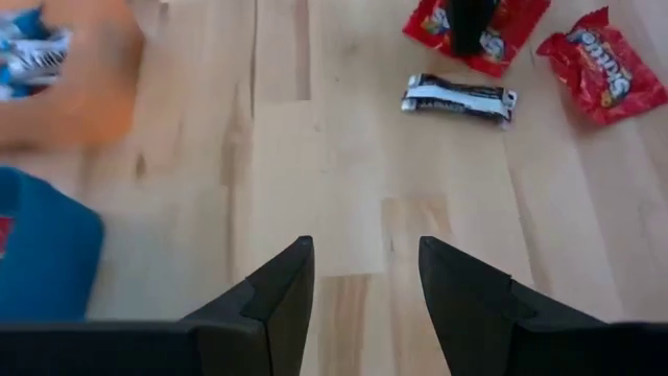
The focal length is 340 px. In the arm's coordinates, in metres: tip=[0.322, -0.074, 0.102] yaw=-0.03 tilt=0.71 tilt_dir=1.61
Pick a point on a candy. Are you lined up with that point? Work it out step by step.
Candy: at (618, 90)
Spot straight below the gripper: (365, 283)
Gap right in the picture ≈ 0.172 m
Gap up in the picture ≈ 0.121 m
Picture right, in the arm's axes = (cos(yaw), sin(yaw)) = (cos(-0.03), sin(-0.03)) = (1.000, -0.030)
Picture up, in the arm's axes = (-sin(yaw), cos(yaw)) = (0.030, 1.000)
Move = gap right × picture right + gap up × picture up = 0.172 × (1.000, -0.030) + 0.121 × (0.030, 1.000) = (0.176, 0.116) m
Target = tip + move = (0.322, -0.074) + (0.176, 0.116) = (0.498, 0.042) m
Distance to move = √(0.176² + 0.116²) = 0.211 m
Lined up (within 0.02 m)? 0.211 ≥ 0.02, so no
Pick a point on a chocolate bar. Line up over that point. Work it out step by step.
Chocolate bar: at (487, 102)
Spot straight below the gripper: (365, 283)
Gap right in the picture ≈ 0.086 m
Gap up in the picture ≈ 0.115 m
Picture right, in the arm's axes = (cos(yaw), sin(yaw)) = (cos(-0.03), sin(-0.03)) = (1.000, -0.030)
Picture up, in the arm's axes = (-sin(yaw), cos(yaw)) = (0.030, 1.000)
Move = gap right × picture right + gap up × picture up = 0.086 × (1.000, -0.030) + 0.115 × (0.030, 1.000) = (0.089, 0.112) m
Target = tip + move = (0.322, -0.074) + (0.089, 0.112) = (0.411, 0.038) m
Distance to move = √(0.089² + 0.112²) = 0.143 m
Lined up before moving (within 0.02 m)? 0.143 ≥ 0.02, so no
